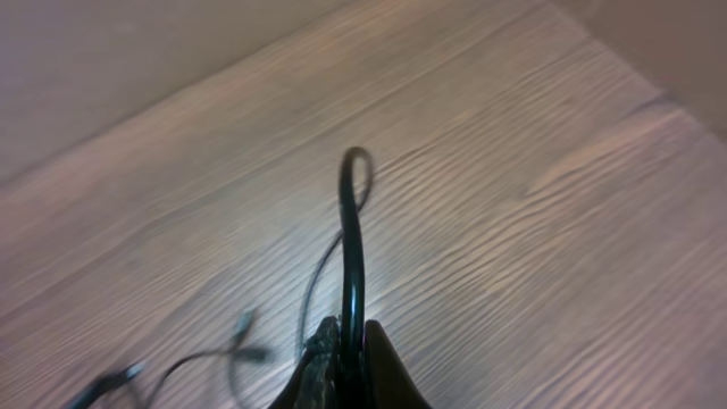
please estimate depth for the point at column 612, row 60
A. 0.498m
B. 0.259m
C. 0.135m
A
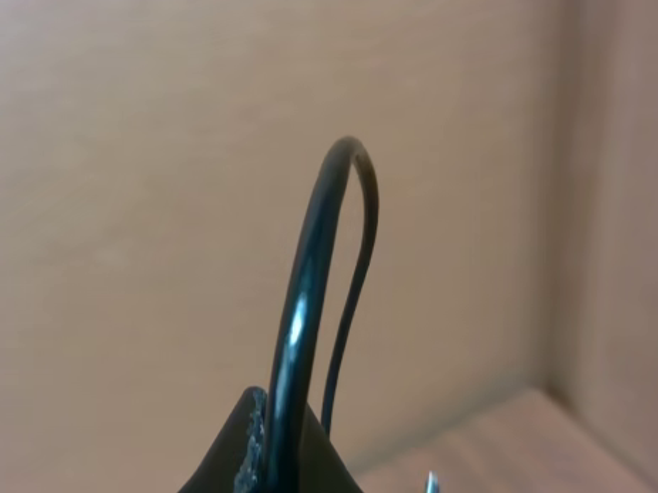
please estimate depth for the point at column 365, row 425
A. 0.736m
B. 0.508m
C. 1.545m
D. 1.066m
B
